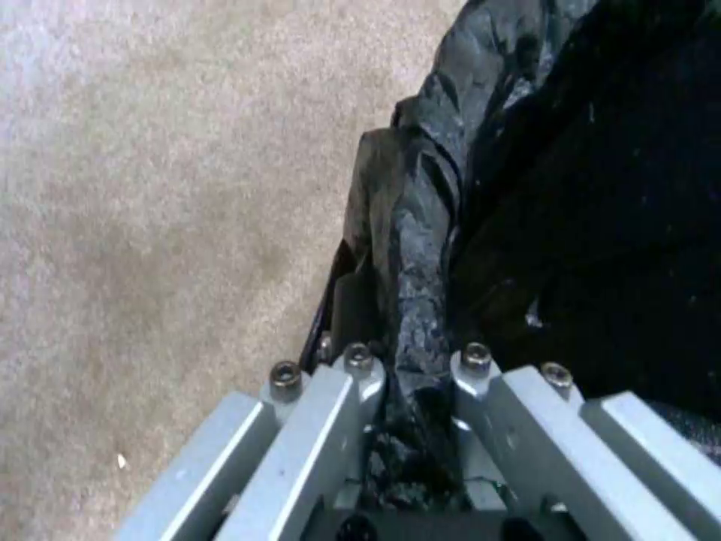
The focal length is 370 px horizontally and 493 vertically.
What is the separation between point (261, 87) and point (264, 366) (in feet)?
0.668

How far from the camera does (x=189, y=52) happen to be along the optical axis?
0.344 metres

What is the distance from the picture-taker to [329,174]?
364 mm

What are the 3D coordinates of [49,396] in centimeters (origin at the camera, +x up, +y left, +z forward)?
(-6.6, 21.9, 25.6)

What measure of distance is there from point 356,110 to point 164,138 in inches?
7.35

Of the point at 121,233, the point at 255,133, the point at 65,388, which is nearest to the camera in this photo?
the point at 65,388

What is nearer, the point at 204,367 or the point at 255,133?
the point at 204,367

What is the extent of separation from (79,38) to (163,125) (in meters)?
0.089

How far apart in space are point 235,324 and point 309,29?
25.0 centimetres

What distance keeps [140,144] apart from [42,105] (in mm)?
74

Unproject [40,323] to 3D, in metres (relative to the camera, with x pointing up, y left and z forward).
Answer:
(-0.028, 0.232, 0.263)

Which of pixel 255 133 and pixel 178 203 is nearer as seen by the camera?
pixel 178 203

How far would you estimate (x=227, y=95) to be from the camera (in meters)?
0.347

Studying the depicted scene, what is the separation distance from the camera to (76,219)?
0.934 feet

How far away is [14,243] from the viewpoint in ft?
0.882

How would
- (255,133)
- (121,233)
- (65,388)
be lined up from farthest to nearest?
(255,133) → (121,233) → (65,388)

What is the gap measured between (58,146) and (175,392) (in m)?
0.177

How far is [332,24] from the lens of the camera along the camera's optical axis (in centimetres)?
40.3

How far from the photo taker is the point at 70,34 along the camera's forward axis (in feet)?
1.025

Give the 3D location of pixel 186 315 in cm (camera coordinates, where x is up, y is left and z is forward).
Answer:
(-2.7, 14.0, 29.6)

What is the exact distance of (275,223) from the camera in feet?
1.101

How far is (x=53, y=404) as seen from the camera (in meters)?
0.256
